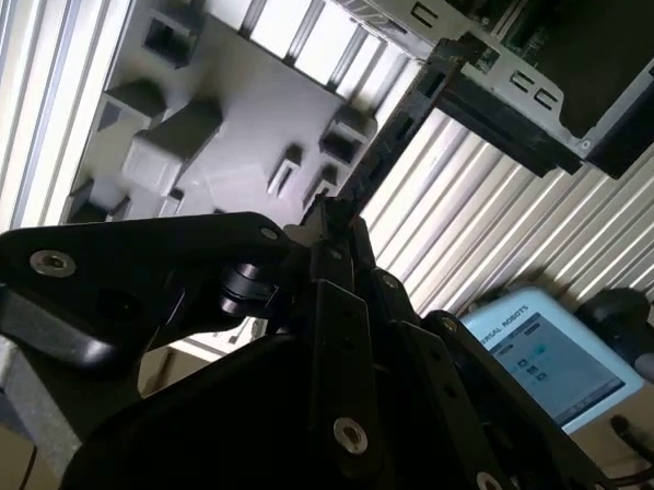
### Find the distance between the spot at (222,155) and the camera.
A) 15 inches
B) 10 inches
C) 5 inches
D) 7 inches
A)

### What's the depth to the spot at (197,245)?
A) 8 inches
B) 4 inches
B)

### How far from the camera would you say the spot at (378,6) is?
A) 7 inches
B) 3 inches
A)

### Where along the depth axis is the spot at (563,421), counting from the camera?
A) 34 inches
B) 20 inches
B)

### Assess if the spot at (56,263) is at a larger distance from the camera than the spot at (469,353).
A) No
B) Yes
A)

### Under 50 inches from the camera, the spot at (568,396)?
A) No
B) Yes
B)

